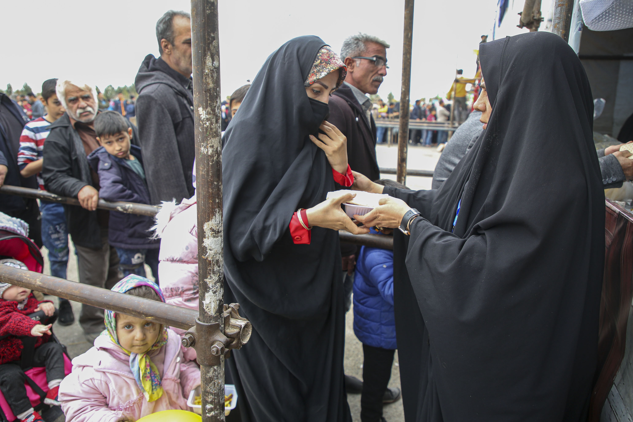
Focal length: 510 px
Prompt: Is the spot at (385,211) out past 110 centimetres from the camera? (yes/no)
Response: yes

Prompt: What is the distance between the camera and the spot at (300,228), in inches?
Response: 55.5 inches

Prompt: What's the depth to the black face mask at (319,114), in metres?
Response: 1.515 metres

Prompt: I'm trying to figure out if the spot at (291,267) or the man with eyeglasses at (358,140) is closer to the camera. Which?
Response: the spot at (291,267)

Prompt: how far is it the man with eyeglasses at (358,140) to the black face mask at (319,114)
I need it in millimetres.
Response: 874 millimetres

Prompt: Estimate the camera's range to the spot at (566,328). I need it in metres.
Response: 1.191 metres

